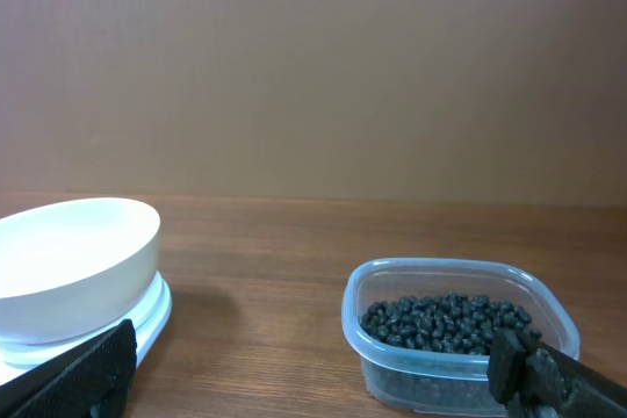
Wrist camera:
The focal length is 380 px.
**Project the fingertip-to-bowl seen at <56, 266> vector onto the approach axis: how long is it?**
~24.6 cm

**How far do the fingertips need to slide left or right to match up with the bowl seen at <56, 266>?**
26.8 cm left

